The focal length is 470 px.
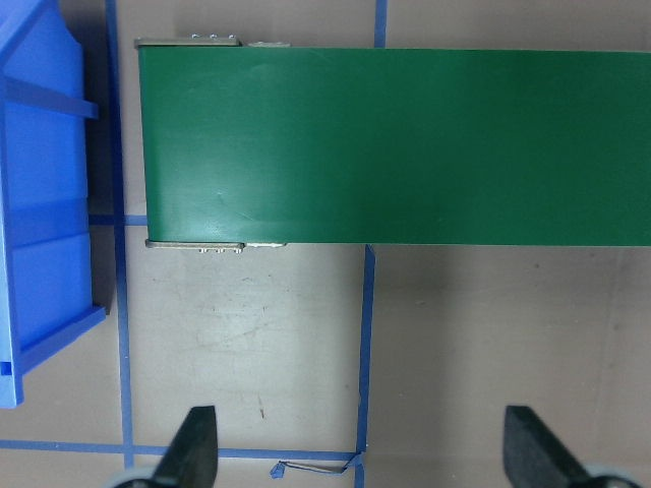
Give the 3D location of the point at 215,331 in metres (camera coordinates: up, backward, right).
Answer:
(-0.085, -0.468, -0.112)

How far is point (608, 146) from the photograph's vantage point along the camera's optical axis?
0.37 m

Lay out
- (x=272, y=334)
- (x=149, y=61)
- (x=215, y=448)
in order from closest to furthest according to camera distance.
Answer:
(x=215, y=448) → (x=149, y=61) → (x=272, y=334)

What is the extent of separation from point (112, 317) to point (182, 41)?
10.67 inches

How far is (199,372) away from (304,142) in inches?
10.15

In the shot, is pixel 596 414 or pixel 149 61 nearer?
pixel 149 61

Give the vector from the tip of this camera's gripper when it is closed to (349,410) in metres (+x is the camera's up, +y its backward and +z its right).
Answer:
(-0.110, -0.319, 0.009)

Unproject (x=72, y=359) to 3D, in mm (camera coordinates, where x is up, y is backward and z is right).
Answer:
(-114, -473, -256)

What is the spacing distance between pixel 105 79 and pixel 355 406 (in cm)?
39.4

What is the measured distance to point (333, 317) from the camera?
464 millimetres

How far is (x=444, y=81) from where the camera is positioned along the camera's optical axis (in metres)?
0.36

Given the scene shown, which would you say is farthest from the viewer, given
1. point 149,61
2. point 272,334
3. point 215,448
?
point 272,334

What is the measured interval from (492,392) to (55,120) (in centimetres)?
47.0

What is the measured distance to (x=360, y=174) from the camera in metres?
0.37

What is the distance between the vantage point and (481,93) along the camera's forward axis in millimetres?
365

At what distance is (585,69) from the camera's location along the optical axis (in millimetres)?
362

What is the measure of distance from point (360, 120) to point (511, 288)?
8.86 inches

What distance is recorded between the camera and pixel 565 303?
0.46 m

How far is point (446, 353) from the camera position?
469 millimetres

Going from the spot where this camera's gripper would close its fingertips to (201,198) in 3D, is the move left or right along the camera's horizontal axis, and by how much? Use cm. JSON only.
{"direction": "left", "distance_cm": 11.3}

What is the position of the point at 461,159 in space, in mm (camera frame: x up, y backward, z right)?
(69, -372, 105)

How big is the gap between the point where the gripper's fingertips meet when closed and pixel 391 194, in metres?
0.24

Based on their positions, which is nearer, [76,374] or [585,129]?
[585,129]

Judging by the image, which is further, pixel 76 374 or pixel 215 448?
pixel 76 374

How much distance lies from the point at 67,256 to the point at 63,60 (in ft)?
0.54

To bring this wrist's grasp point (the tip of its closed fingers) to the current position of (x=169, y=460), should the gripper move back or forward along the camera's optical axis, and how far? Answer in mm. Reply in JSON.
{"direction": "back", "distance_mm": 47}

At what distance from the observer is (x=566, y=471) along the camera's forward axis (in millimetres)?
111
